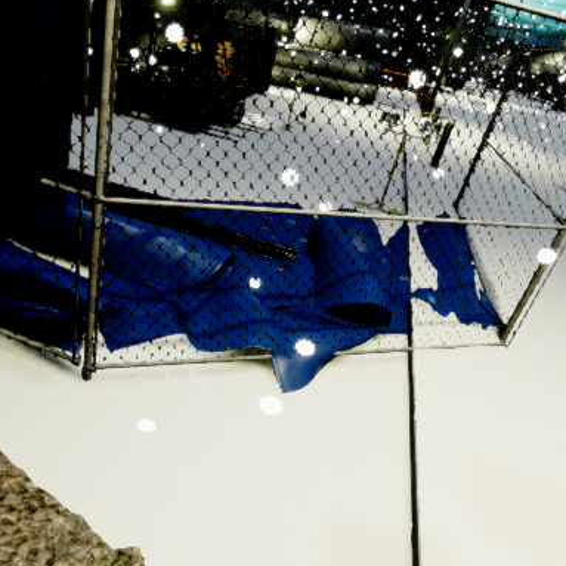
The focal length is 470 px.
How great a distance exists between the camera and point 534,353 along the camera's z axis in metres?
5.50

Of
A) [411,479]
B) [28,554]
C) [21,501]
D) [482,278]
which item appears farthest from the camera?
[482,278]

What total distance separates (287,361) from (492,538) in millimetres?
1864

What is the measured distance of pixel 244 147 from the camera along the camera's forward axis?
1151 cm

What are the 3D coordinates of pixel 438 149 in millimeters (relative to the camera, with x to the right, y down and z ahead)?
(4066, -3597, 13220)

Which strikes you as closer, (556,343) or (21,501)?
(21,501)

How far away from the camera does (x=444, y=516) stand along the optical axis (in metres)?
3.26

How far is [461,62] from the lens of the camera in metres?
51.9

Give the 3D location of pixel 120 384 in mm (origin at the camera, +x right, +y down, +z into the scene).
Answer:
(-1310, 811, 3663)

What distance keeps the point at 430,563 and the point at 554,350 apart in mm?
3583

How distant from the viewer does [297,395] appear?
4.13 m

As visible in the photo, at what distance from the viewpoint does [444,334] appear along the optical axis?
17.6 ft

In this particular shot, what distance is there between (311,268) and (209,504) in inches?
139

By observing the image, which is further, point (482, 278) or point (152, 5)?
point (152, 5)

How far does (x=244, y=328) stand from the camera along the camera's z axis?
14.3 feet

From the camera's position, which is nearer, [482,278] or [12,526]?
[12,526]

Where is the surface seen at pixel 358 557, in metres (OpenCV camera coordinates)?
(0.43, 1.66, 3.01)

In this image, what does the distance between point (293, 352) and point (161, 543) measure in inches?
78.2

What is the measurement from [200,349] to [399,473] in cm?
185

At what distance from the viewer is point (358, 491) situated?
3435mm

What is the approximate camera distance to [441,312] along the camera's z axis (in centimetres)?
576

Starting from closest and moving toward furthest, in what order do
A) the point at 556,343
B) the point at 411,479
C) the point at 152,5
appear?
1. the point at 411,479
2. the point at 556,343
3. the point at 152,5

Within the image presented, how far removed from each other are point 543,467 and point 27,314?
4242mm
